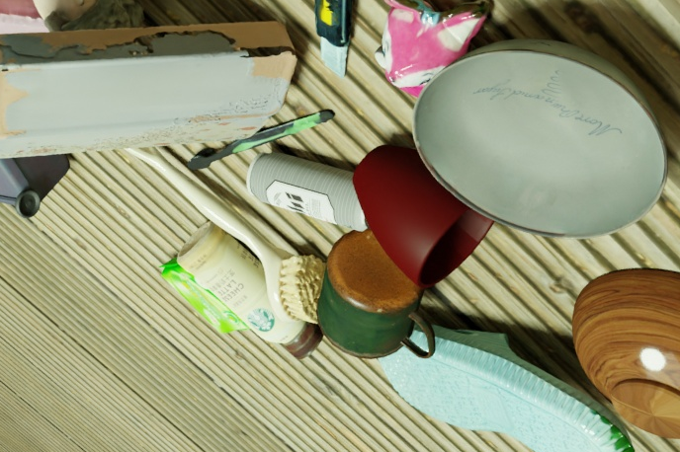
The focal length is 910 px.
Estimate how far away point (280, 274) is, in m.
0.809
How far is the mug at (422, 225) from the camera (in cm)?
66.1
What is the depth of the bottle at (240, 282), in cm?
89.7
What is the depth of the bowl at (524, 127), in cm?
54.3
